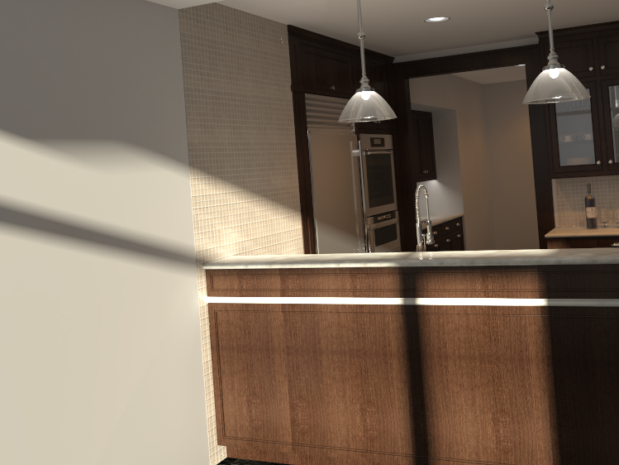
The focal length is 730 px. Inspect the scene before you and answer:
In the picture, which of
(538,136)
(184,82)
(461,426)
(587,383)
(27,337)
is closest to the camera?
(27,337)

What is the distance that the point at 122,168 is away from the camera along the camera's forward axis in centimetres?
351

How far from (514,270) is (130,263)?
1801mm

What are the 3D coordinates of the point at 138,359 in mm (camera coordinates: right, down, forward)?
(-813, 598, 3605)

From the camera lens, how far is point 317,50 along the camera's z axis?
543cm

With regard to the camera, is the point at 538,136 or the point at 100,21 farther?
the point at 538,136

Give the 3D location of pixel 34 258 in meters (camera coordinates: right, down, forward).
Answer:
(-1.12, 0.10, 3.05)

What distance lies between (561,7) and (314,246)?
8.10 ft

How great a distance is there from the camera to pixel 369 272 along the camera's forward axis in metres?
3.65

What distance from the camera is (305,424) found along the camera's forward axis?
3920 mm

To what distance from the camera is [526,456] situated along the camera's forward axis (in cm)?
341

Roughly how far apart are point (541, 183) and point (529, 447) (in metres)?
3.48

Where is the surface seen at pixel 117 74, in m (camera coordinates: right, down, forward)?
(-0.92, -0.76, 3.48)

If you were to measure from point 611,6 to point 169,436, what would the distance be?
4.12 m

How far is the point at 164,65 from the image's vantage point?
12.5 feet

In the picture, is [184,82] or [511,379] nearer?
[511,379]

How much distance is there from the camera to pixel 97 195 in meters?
3.37

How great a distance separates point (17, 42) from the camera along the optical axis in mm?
2962

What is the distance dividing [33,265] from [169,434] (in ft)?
4.06

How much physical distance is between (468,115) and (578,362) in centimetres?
633

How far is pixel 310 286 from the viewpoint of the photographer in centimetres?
382

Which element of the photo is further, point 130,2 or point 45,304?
point 130,2

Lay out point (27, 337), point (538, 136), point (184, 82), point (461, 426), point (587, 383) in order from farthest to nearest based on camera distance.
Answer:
point (538, 136) → point (184, 82) → point (461, 426) → point (587, 383) → point (27, 337)
